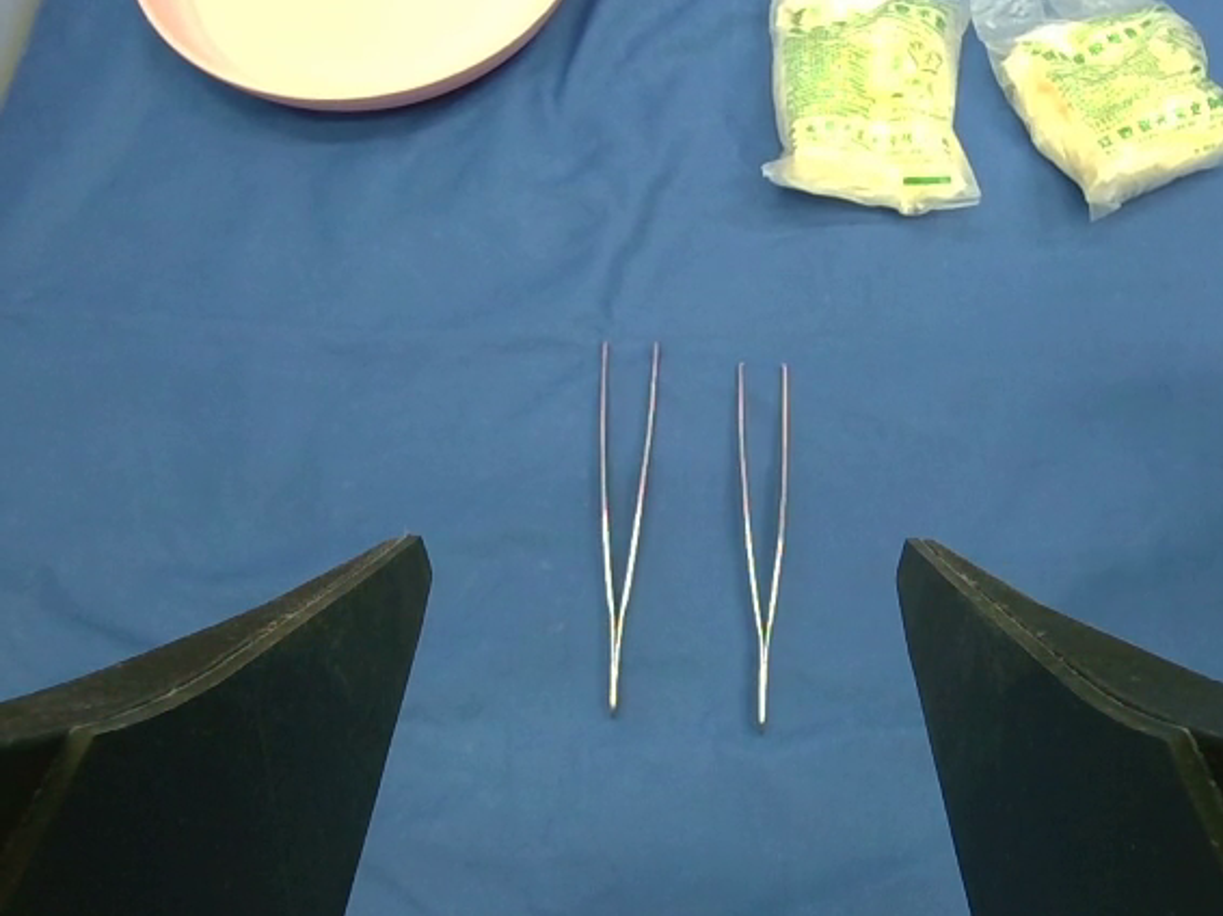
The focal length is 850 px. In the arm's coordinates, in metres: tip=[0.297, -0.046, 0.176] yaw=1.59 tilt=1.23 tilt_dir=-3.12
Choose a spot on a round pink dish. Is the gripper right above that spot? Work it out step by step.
Round pink dish: at (318, 18)
Spot straight below the gripper: (676, 662)
Offset right in the image ≈ -0.166 m
Offset up in the image ≈ 0.288 m
Image right, in the arm's axes = (cos(yaw), sin(yaw)) = (cos(1.59), sin(1.59)) = (-0.019, 1.000)
Image up, in the arm's axes = (-sin(yaw), cos(yaw)) = (-1.000, -0.019)
Move = offset right × image right + offset up × image up = -0.166 × (-0.019, 1.000) + 0.288 × (-1.000, -0.019) = (-0.285, -0.171) m
New position = tip + move = (0.297, -0.046) + (-0.285, -0.171) = (0.012, -0.217) m
Distance to move = √((-0.285)² + (-0.171)²) = 0.332 m
Lined up (within 0.02 m)? 0.332 ≥ 0.02, so no
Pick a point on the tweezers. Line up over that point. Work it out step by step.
Tweezers: at (616, 608)
Spot straight below the gripper: (676, 662)
Offset right in the image ≈ -0.021 m
Offset up in the image ≈ 0.019 m
Image right, in the arm's axes = (cos(yaw), sin(yaw)) = (cos(1.59), sin(1.59)) = (-0.019, 1.000)
Image up, in the arm's axes = (-sin(yaw), cos(yaw)) = (-1.000, -0.019)
Move = offset right × image right + offset up × image up = -0.021 × (-0.019, 1.000) + 0.019 × (-1.000, -0.019) = (-0.019, -0.021) m
New position = tip + move = (0.297, -0.046) + (-0.019, -0.021) = (0.278, -0.067) m
Distance to move = √((-0.019)² + (-0.021)²) = 0.028 m
Lined up before the move (within 0.02 m)? 0.028 ≥ 0.02, so no
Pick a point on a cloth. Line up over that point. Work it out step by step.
Cloth: at (299, 338)
Spot straight below the gripper: (676, 662)
Offset right in the image ≈ -0.149 m
Offset up in the image ≈ 0.125 m
Image right, in the arm's axes = (cos(yaw), sin(yaw)) = (cos(1.59), sin(1.59)) = (-0.019, 1.000)
Image up, in the arm's axes = (-sin(yaw), cos(yaw)) = (-1.000, -0.019)
Move = offset right × image right + offset up × image up = -0.149 × (-0.019, 1.000) + 0.125 × (-1.000, -0.019) = (-0.122, -0.151) m
New position = tip + move = (0.297, -0.046) + (-0.122, -0.151) = (0.175, -0.197) m
Distance to move = √((-0.122)² + (-0.151)²) = 0.194 m
Lined up before the move (within 0.02 m)? 0.194 ≥ 0.02, so no
